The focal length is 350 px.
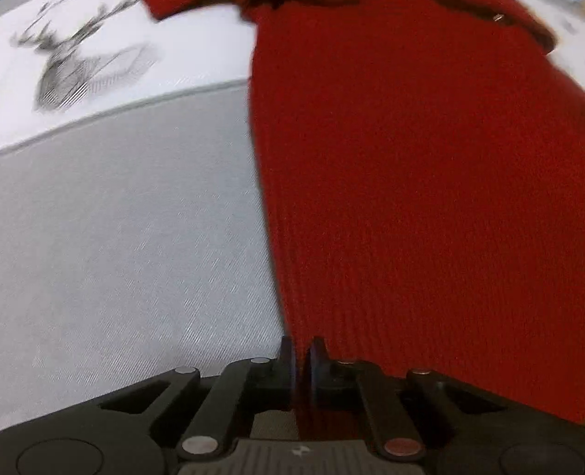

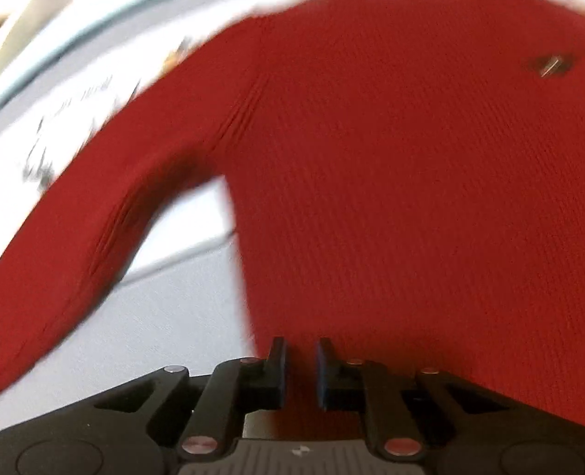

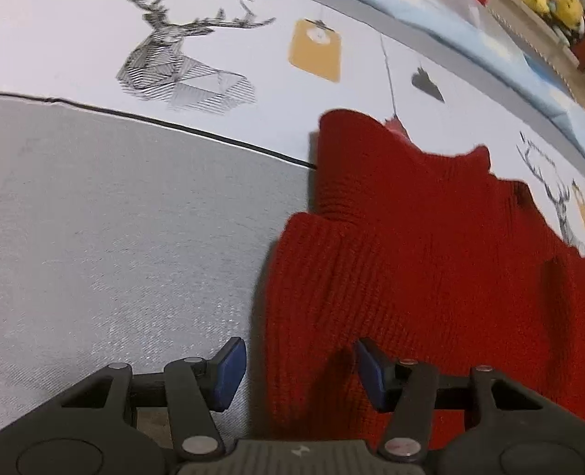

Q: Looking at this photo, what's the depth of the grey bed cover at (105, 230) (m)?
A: 0.193
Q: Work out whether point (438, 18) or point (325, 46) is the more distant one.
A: point (438, 18)
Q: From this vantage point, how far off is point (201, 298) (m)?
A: 0.199
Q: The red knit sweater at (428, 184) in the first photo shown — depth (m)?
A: 0.207
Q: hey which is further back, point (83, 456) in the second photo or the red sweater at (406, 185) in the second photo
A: red sweater at (406, 185) in the second photo
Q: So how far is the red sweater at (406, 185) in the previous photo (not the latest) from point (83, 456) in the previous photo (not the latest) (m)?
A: 0.191
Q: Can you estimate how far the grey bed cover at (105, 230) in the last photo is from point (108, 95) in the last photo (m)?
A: 0.121
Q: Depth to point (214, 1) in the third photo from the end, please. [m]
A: 0.296
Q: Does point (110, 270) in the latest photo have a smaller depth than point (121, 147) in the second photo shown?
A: Yes
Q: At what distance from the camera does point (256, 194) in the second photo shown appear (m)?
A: 0.213
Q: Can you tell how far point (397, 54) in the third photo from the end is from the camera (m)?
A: 0.257
